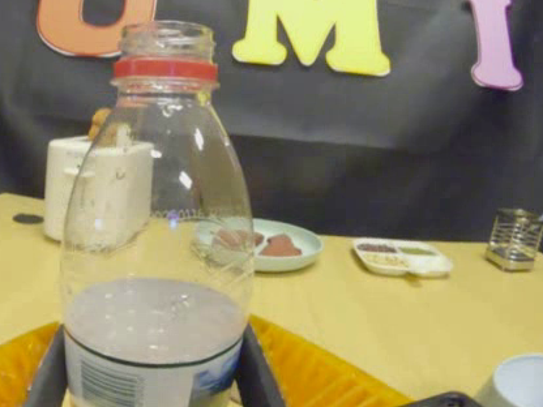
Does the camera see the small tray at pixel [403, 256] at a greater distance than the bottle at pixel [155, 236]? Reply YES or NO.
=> YES
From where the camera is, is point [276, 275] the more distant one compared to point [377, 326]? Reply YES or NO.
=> YES
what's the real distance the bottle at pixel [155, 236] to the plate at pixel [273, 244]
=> 544 mm
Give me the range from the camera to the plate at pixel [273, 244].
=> 641 mm
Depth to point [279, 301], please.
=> 489 mm
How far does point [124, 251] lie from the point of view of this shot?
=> 101 mm
